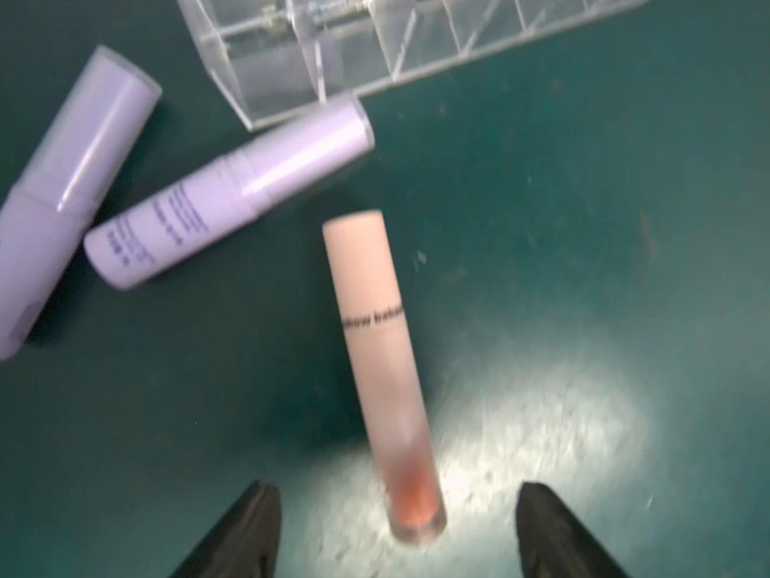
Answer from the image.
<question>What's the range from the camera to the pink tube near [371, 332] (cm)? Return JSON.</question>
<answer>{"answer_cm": 10.6}</answer>
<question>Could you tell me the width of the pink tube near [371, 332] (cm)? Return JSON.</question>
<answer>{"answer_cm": 1.8}</answer>
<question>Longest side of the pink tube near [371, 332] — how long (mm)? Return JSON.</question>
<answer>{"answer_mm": 88}</answer>
